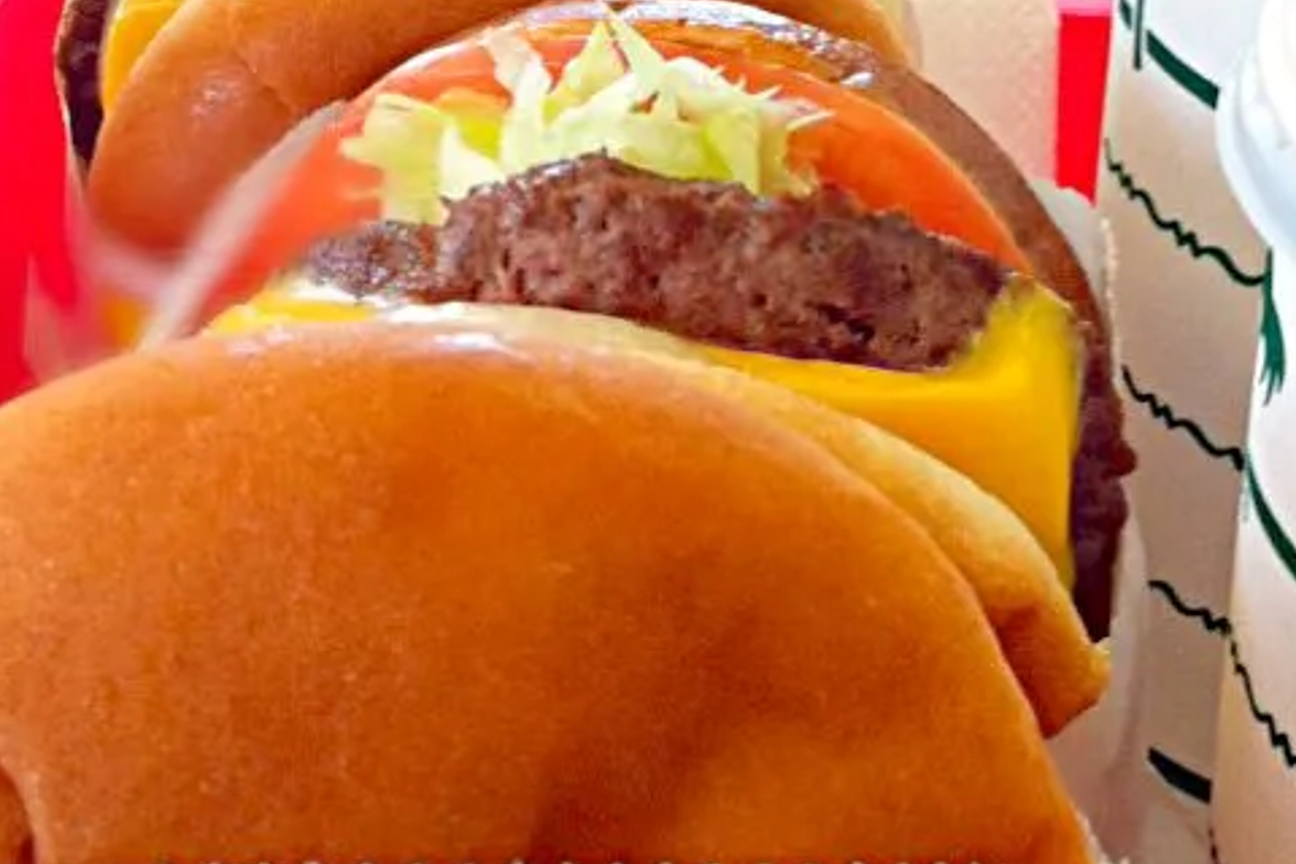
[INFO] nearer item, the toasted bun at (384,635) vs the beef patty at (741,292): toasted bun
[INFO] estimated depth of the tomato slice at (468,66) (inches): 17.0
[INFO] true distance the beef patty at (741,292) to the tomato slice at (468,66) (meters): 0.048
